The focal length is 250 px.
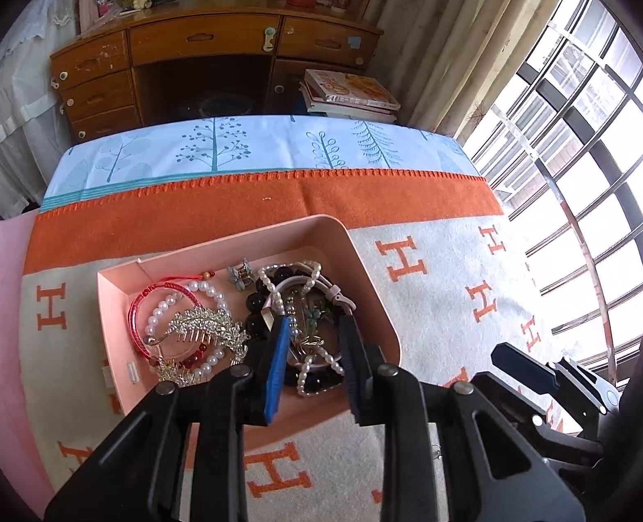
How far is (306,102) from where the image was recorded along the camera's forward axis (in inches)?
23.41

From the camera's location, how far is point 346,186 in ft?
0.843

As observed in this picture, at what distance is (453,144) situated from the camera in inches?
15.31

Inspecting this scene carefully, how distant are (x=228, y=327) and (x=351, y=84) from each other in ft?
2.336

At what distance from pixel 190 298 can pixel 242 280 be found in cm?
4.0

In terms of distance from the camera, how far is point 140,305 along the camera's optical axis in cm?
14.6

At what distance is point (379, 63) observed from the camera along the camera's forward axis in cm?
67.4

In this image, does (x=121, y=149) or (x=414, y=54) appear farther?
(x=414, y=54)

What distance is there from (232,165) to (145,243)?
0.387ft

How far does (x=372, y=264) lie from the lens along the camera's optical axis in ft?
0.737

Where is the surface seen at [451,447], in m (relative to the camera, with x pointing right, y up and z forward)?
(0.036, -0.051, 0.048)

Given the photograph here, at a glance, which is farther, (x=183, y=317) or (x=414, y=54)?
(x=414, y=54)

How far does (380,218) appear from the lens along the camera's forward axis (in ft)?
0.823

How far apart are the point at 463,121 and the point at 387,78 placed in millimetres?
372

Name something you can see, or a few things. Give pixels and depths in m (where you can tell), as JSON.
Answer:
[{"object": "pink box", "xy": [357, 281], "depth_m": 0.174}, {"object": "silver rhinestone hair comb", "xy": [206, 324], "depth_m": 0.153}, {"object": "red cord bracelet", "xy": [134, 311]}, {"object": "pale strap", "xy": [340, 296], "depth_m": 0.165}, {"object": "pearl strand", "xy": [309, 284]}, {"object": "pearl bracelet", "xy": [211, 290]}]

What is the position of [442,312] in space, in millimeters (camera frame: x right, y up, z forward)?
(118, -51, 224)

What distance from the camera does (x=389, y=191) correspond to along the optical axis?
272 millimetres

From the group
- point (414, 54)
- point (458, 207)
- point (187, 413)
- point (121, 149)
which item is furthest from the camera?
point (414, 54)
